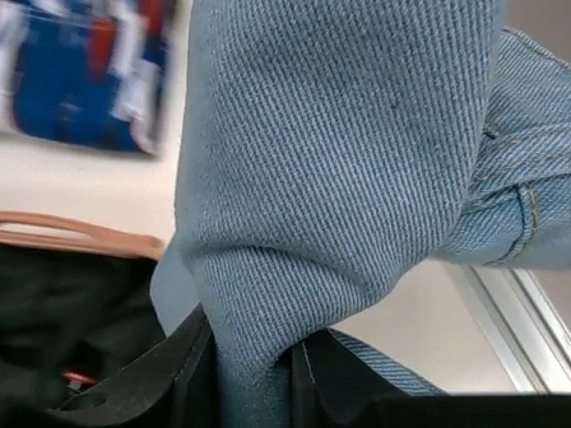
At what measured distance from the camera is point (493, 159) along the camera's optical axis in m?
0.122

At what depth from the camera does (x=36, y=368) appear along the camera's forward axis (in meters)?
0.459

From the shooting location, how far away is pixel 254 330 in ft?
0.332

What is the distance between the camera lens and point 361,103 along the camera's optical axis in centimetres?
9.9

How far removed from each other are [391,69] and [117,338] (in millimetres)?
406

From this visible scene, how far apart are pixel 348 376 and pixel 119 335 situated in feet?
1.306

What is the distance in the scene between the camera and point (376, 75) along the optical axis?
0.097 metres

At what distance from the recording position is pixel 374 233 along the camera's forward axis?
0.101 m

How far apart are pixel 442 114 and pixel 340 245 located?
0.105 feet

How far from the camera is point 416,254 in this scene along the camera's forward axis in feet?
0.349

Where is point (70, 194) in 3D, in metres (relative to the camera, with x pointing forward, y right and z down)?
(0.503, -0.216, -0.020)

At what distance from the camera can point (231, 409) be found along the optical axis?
0.110 metres

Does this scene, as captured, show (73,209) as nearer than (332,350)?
No

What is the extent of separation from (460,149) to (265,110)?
0.129 feet

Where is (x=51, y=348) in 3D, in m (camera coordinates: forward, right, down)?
(0.457, -0.218, 0.125)

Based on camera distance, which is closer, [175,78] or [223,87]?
[223,87]
